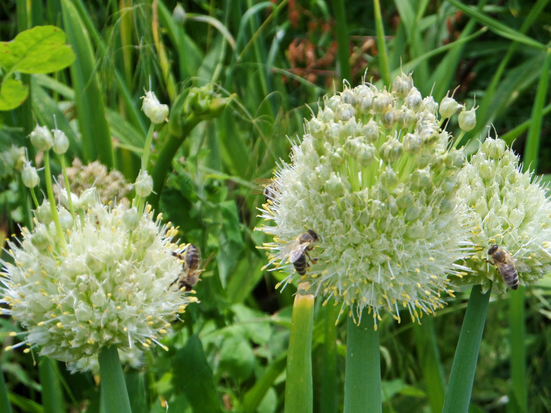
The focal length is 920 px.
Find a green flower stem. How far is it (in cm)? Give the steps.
Pixel: (53, 200)
Edges: (44, 152), (64, 246)
Apparent size = sqrt((64 - 44)**2 + (246 - 152)**2) = 96 px
Physical size ~ 2.4 cm
Depth = focal length * physical size / apparent size = 920 * 2.4 / 96 = 23.0 cm
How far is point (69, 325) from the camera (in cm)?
22.6
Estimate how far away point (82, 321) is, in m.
0.228
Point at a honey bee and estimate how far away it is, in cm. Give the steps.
Pixel: (189, 267)
Edges: (185, 290), (194, 245)
Apparent size = sqrt((194 - 185)**2 + (290 - 245)**2) = 46 px
Physical size ~ 1.3 cm
Depth = focal length * physical size / apparent size = 920 * 1.3 / 46 = 26.0 cm
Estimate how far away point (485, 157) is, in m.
0.256
